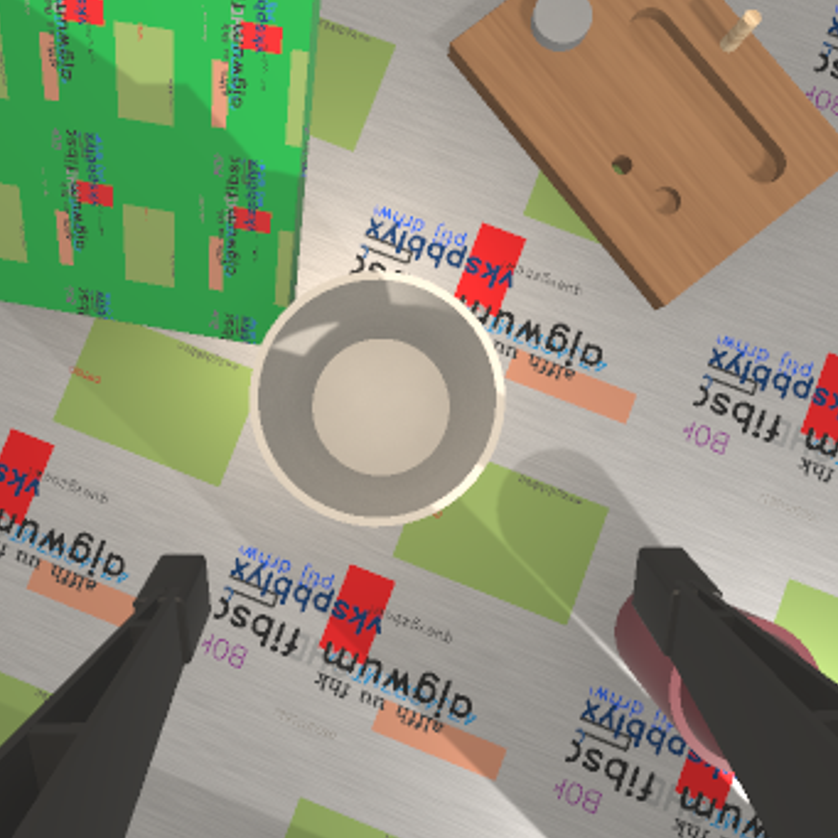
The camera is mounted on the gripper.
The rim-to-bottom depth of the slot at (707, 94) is 0.7 cm.
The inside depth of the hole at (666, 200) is 0.5 cm.
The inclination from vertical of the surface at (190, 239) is 59 deg.
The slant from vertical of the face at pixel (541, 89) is 90 deg.
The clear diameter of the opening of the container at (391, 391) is 6.8 cm.
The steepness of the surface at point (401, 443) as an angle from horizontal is 0 deg.
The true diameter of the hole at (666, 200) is 1.3 cm.
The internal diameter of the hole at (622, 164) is 0.9 cm.
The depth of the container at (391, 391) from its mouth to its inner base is 9.9 cm.
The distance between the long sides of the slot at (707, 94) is 1.9 cm.
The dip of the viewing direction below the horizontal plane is 87 deg.
